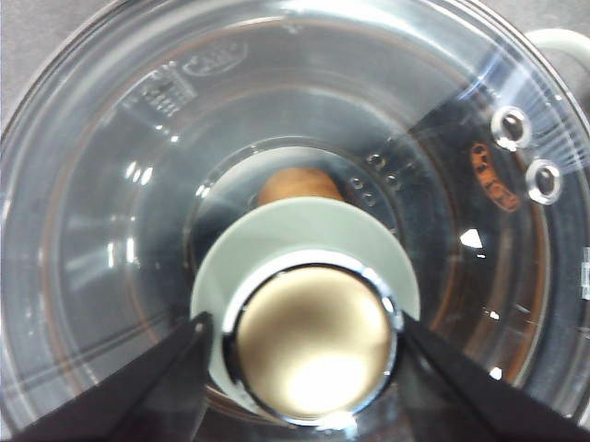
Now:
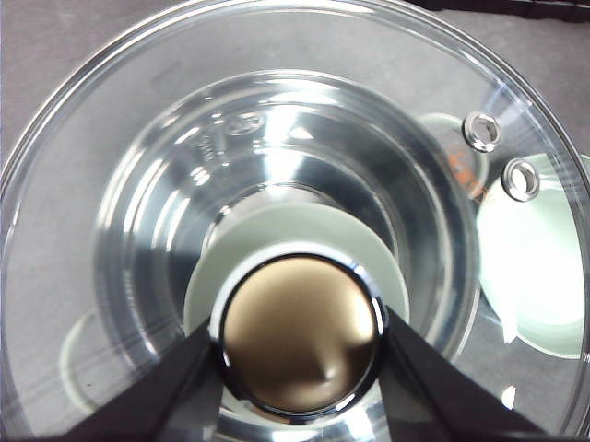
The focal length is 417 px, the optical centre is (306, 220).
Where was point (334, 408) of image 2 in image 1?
moved
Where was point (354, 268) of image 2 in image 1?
moved
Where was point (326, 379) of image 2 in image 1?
moved
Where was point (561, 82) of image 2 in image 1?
out of view
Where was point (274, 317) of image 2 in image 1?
moved
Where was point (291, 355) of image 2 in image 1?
moved
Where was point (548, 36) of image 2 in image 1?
out of view
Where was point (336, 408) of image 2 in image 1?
moved
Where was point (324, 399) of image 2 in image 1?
moved
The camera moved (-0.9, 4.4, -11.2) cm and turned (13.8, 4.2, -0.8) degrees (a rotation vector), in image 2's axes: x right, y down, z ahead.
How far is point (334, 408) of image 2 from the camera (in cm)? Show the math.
Match in image 1: it moved, so can't triangulate
Depth by eye ≈ 10.3 cm
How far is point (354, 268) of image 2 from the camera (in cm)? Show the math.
Match in image 1: it moved, so can't triangulate
Depth by eye ≈ 10.6 cm
